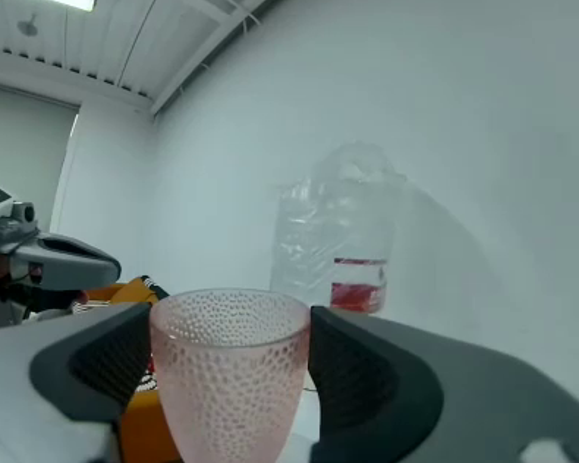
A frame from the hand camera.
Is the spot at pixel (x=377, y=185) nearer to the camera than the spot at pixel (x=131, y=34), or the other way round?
The spot at pixel (x=377, y=185)
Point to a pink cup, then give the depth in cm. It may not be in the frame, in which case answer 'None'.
(x=230, y=402), 7.2 cm
